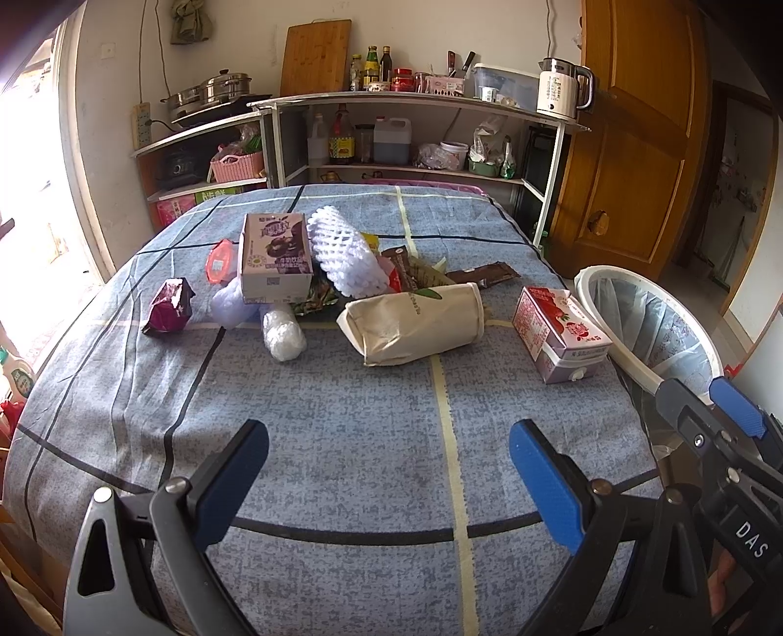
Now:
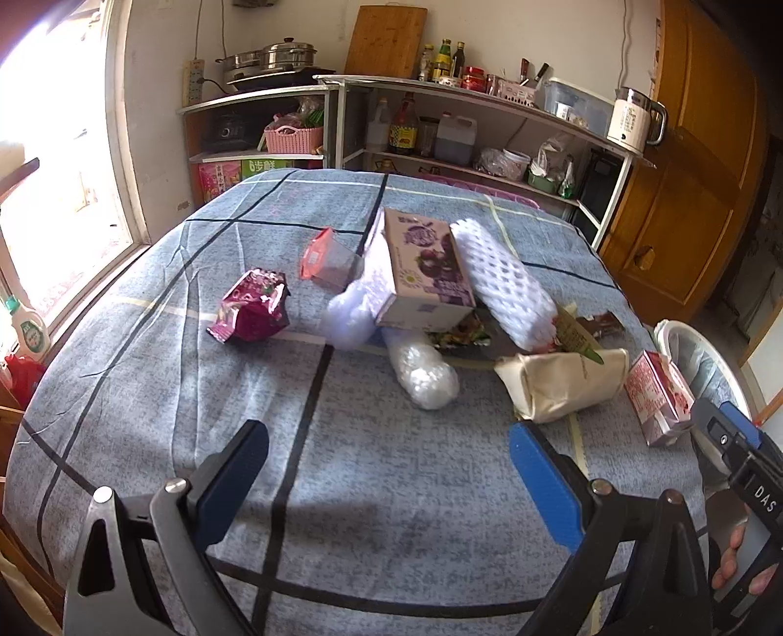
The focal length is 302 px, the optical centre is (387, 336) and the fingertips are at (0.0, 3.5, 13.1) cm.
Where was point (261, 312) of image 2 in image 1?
[169, 308]
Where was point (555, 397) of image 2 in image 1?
[387, 335]
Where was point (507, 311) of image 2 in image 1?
[332, 269]
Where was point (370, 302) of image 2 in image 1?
[240, 287]
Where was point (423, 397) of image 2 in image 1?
[275, 351]
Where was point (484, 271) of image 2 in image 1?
[322, 243]
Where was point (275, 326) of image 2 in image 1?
[181, 318]
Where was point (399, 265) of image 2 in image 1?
[250, 253]
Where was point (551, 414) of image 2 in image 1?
[387, 352]
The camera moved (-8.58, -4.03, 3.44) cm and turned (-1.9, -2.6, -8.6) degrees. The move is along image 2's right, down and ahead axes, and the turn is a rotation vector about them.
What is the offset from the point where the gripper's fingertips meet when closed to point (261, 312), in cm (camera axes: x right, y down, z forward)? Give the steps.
In image 1: (169, 308)
Lens distortion: too large to triangulate
Depth by eye ~ 16.7 cm
Right of the camera ~ -7.4 cm
Down from the camera ~ -1.4 cm
From the fingertips = (right, down, depth) - fingertips = (-7.4, -1.4, 16.7) - (0.0, 3.5, 13.1) = (-7.4, -4.9, 3.6) cm
Would closing now pinch that exact spot? no
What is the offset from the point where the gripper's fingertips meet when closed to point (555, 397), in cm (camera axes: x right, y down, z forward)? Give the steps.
In image 1: (387, 335)
Lens distortion: too large to triangulate
Depth by eye ~ 14.8 cm
Right of the camera ~ 9.5 cm
Down from the camera ~ 3.4 cm
From the fingertips = (right, down, depth) - fingertips = (9.5, 3.4, 14.8) - (0.0, 3.5, 13.1) = (9.5, -0.1, 1.7) cm
Would closing now pinch that exact spot? no
